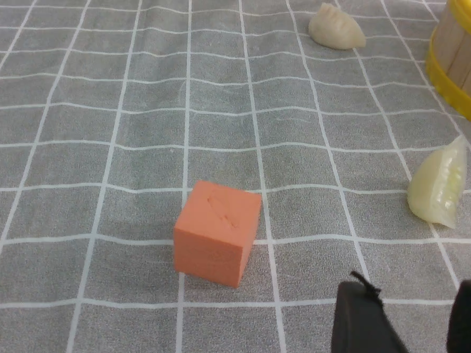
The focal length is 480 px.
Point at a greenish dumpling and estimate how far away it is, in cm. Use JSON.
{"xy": [439, 191], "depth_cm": 27.5}
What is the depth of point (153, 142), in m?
0.312
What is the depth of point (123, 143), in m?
0.309
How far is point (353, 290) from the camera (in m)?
0.108
